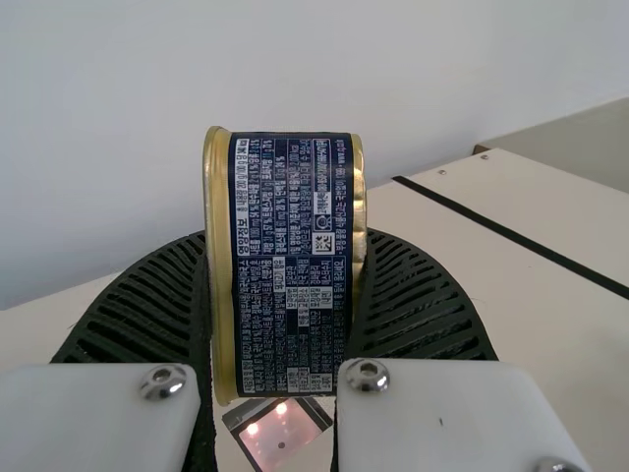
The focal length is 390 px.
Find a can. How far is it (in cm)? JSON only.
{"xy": [285, 194], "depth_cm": 10.9}
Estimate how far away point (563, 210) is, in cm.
58.4
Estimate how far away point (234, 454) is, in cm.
25.4
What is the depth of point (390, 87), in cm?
56.5
